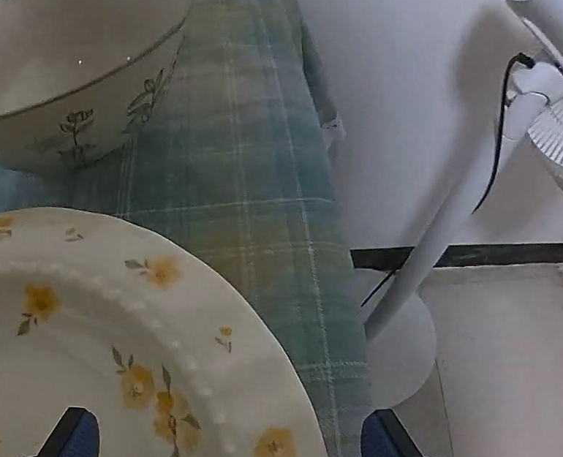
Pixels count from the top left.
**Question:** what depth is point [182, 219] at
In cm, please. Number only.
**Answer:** 18.2

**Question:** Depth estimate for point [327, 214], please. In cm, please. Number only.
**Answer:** 18.8

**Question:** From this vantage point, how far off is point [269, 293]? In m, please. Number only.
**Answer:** 0.165

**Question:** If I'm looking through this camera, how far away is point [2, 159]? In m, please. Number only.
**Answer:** 0.148

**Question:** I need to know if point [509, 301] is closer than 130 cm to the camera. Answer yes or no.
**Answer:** Yes

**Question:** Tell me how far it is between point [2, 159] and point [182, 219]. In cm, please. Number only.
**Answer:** 7.8

